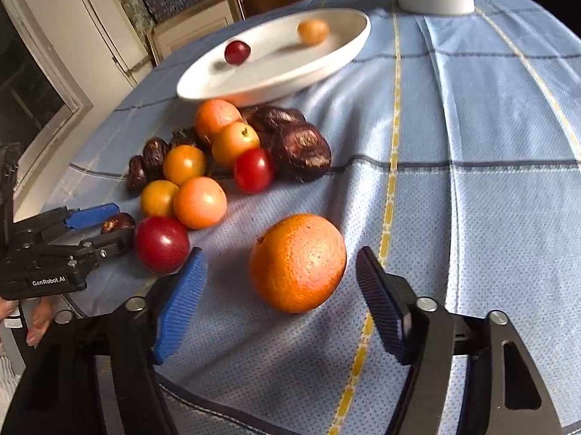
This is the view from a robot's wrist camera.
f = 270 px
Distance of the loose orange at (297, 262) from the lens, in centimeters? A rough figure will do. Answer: 10cm
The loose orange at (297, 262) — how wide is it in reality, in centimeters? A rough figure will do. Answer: 4cm
